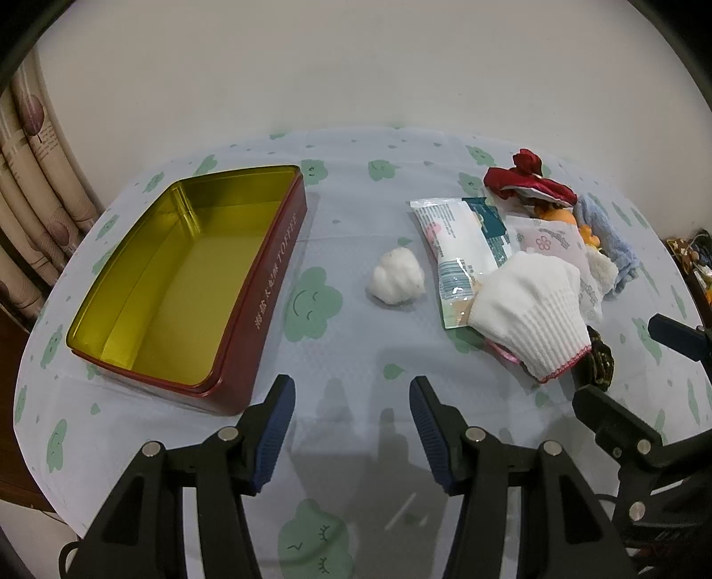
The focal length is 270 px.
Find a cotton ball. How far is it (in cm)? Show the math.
Location: (399, 278)
Edges: (370, 292), (419, 265)
Apparent span = √((419 - 370)² + (292 - 265)²) = 56 px
Actual span ≈ 4.0 cm
Distance from the camera = focal length × actual span / apparent span = 270 × 4.0 / 56 = 19.3 cm
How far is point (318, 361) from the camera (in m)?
0.182
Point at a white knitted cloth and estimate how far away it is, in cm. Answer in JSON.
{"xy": [525, 306], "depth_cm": 15.3}
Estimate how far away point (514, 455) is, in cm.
6.4
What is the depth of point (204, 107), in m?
0.351
